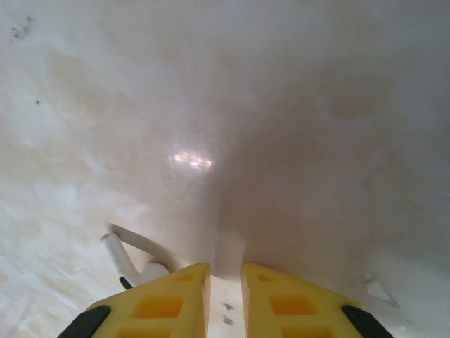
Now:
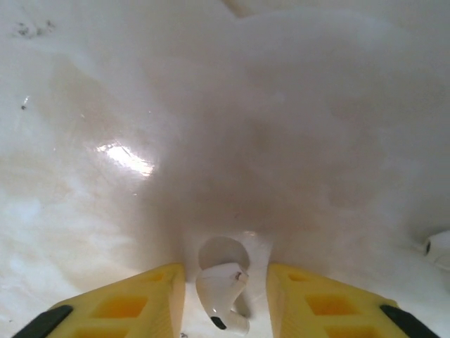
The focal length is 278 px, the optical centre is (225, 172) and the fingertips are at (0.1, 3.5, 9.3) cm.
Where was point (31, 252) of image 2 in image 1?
[83, 234]
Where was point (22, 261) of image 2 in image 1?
[80, 243]
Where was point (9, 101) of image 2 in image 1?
[27, 99]
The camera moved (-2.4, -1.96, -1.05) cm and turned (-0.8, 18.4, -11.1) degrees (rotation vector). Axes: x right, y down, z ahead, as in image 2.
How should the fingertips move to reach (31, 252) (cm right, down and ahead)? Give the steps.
In image 1: (83, 234)
Lens distortion: small
Without the rotation = (83, 234) rotated by (0.8, -18.4, 11.1) degrees = (-69, 200)
Shift in x = -69 − 31 = -100 px
Pixels from centre = -69 − 225 = -294 px
Depth = (focal length × move right − pixels from centre × move ahead) / shift = (278 × (-2.4) − (-294) × (-1.05)) / (-100) = (-667.2 − 308.7) / (-100) = -975.9 / (-100) = 9.8 cm
Right of the camera = (x − centre x) × depth / focal length = (31 − 225) × 9.8 / 278 = -6.8 cm
Down from the camera = (y − centre y) × depth / focal length = (252 − 172) × 9.8 / 278 = 2.8 cm
Offset = (right, down, depth) − fingertips = (-6.8, 2.8, 9.8) − (0.1, 3.5, 9.3) = (-6.9, -0.7, 0.5) cm
Between the fingers? no
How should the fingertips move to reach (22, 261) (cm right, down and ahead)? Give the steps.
In image 1: (80, 243)
Lens distortion: small
Without the rotation = (80, 243) rotated by (0.8, -18.4, 11.1) degrees = (-77, 211)
Shift in x = -77 − 22 = -99 px
Pixels from centre = -77 − 225 = -302 px
Depth = (focal length × move right − pixels from centre × move ahead) / shift = (278 × (-2.4) − (-302) × (-1.05)) / (-99) = (-667.2 − 317.1) / (-99) = -984.3 / (-99) = 9.9 cm
Right of the camera ≈ -7.4 cm
Down from the camera ≈ 3.3 cm
Offset = (right, down, depth) − fingertips = (-7.4, 3.3, 9.9) − (0.1, 3.5, 9.3) = (-7.5, -0.2, 0.6) cm
Between the fingers? no
